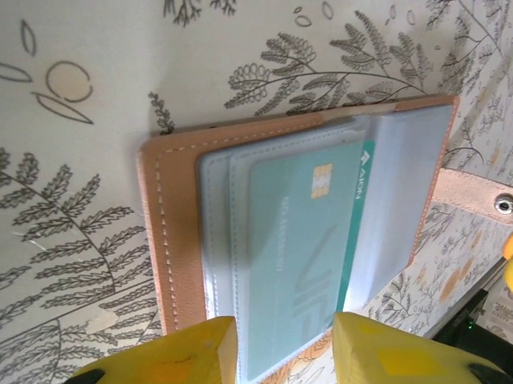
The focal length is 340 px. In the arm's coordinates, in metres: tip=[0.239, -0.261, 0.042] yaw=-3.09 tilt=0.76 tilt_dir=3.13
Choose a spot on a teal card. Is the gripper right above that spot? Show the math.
Teal card: pixel (302, 259)
Going straight down, the gripper lands at: (246, 299)
Error right in the picture ≈ 0.024 m
Error up in the picture ≈ 0.004 m
Picture right, in the arm's axes = (cos(yaw), sin(yaw)) = (cos(-3.09), sin(-3.09)) = (-0.999, -0.052)
Picture up, in the arm's axes = (-sin(yaw), cos(yaw)) = (0.052, -0.999)
Move = error right × picture right + error up × picture up = 0.024 × (-0.999, -0.052) + 0.004 × (0.052, -0.999) = (-0.024, -0.005) m
Target = tip + move = (0.239, -0.261) + (-0.024, -0.005) = (0.215, -0.266) m
Distance to move = √((-0.024)² + (-0.005)²) = 0.025 m
Lined up (within 0.02 m)? 0.025 ≥ 0.02, so no
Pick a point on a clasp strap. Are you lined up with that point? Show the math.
Clasp strap: pixel (484, 197)
Going straight down, the gripper lands at: (246, 299)
Error right in the picture ≈ 0.142 m
Error up in the picture ≈ -0.007 m (measured in the arm's xy plane; from this camera angle, the point appears above the landing spot)
Picture right, in the arm's axes = (cos(yaw), sin(yaw)) = (cos(-3.09), sin(-3.09)) = (-0.999, -0.052)
Picture up, in the arm's axes = (-sin(yaw), cos(yaw)) = (0.052, -0.999)
Move = error right × picture right + error up × picture up = 0.142 × (-0.999, -0.052) + (-0.007) × (0.052, -0.999) = (-0.142, 0.000) m
Target = tip + move = (0.239, -0.261) + (-0.142, 0.000) = (0.097, -0.261) m
Distance to move = √((-0.142)² + 0.000²) = 0.142 m
Lined up (within 0.02 m)? 0.142 ≥ 0.02, so no
